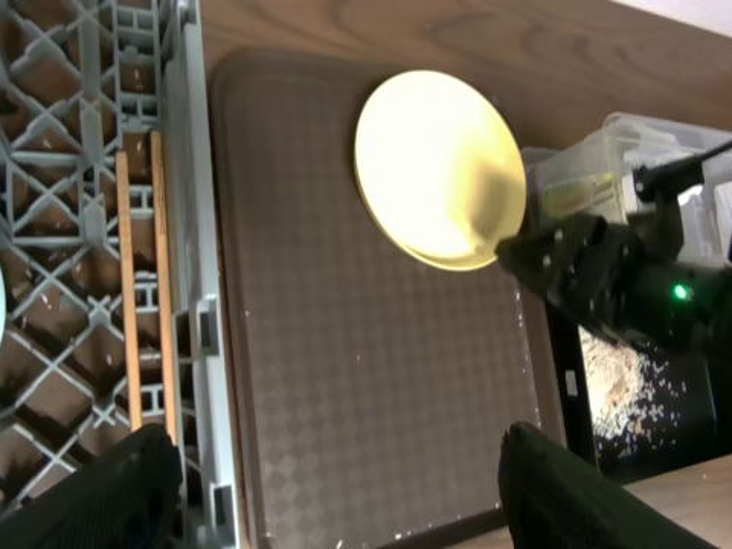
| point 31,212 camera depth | 29 centimeters |
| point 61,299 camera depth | 29 centimeters |
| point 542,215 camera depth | 51 centimeters |
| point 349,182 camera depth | 42 centimeters |
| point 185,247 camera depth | 29 centimeters |
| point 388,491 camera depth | 39 centimeters |
